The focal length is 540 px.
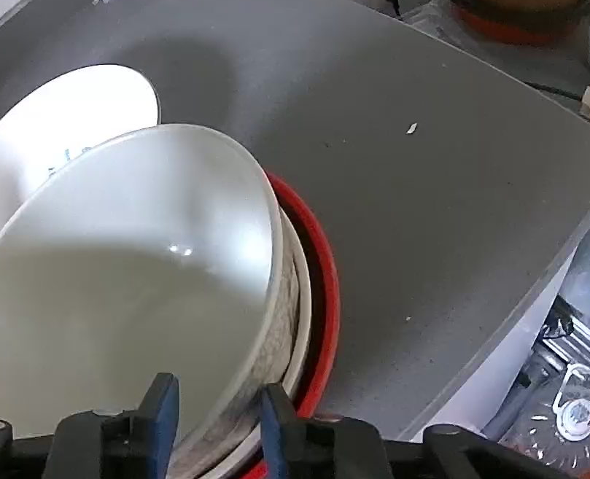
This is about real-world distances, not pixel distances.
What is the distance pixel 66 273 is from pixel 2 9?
40.9 centimetres

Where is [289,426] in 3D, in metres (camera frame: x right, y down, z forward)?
(-0.001, 0.036, 0.099)

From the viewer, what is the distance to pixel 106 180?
0.676 ft

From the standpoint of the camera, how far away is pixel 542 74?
2.040 feet

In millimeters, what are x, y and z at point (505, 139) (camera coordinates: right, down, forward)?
(126, -59, 301)

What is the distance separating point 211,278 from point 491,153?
0.186m

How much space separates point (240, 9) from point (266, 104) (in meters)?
0.125

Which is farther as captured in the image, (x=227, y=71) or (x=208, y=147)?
(x=227, y=71)

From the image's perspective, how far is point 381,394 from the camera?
24.9cm

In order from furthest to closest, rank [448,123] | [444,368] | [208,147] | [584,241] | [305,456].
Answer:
[584,241]
[448,123]
[444,368]
[208,147]
[305,456]

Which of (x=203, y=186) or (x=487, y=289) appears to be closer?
(x=203, y=186)

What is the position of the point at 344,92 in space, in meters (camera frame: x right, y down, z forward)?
(0.034, -0.097, 0.349)

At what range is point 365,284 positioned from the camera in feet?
0.915

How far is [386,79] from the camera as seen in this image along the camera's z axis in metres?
0.346

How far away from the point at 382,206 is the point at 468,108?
0.089 m

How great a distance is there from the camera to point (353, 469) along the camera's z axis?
0.077m

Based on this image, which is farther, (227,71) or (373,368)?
(227,71)

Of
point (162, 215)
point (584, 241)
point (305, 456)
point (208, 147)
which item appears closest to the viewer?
point (305, 456)

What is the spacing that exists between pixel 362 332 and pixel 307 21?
253 mm

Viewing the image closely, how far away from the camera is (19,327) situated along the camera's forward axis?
0.644 ft

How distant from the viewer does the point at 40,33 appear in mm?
491

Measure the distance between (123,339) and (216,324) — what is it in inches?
1.68

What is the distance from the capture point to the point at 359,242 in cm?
29.1
